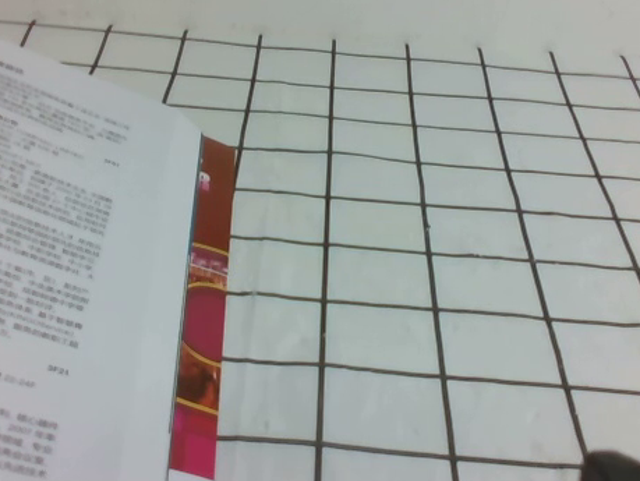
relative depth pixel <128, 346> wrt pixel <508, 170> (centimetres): -15.0
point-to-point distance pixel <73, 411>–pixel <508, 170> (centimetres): 27.3
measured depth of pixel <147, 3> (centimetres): 54.6
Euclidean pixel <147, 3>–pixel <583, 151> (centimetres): 28.5
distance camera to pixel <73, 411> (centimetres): 28.0
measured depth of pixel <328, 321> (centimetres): 34.9
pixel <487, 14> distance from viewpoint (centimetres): 55.6
